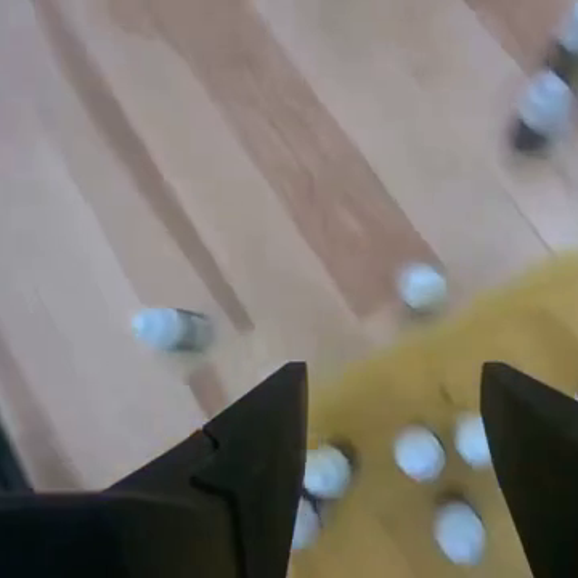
How far from the camera would you say the bottle at pixel (x=174, y=329) is? Use inches.
9 inches
